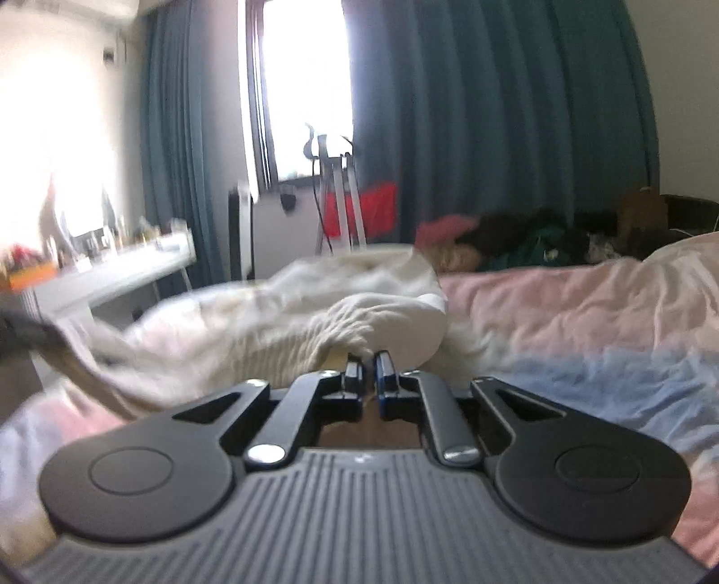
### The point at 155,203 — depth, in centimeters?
Looks like 178.9 centimeters.

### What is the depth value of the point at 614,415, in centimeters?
Looks like 24.2 centimeters.

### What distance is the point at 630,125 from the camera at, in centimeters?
127.6 centimeters or so.

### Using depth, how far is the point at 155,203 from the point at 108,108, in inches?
Best guess: 28.7 inches.

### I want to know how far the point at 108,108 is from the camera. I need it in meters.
The depth is 1.366 meters.

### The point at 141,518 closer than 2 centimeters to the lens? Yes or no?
no

